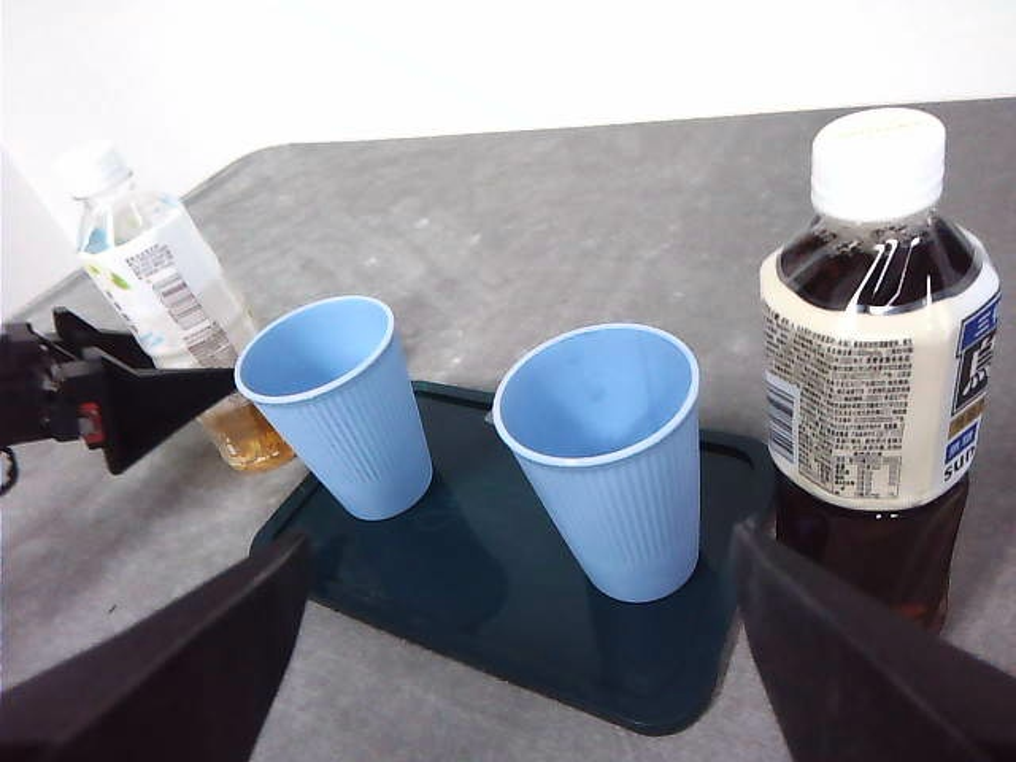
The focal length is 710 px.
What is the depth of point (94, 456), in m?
0.53
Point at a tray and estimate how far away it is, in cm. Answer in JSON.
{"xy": [470, 575], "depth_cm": 36.2}
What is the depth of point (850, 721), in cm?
8.6
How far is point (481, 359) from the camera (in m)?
0.50
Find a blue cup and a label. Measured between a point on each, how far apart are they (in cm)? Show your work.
Blue cup: at (597, 408), depth ≈ 33.4 cm
Label: at (161, 278), depth ≈ 37.2 cm
Offset across the image ≈ 23.2 cm
Depth offset = 37.2 − 33.4 = 3.8 cm
Distance = √(offset across the image² + depth offset²) = √(23.2² + 3.8²) = 23.5 cm
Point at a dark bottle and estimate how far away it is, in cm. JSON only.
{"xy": [880, 300], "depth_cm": 18.6}
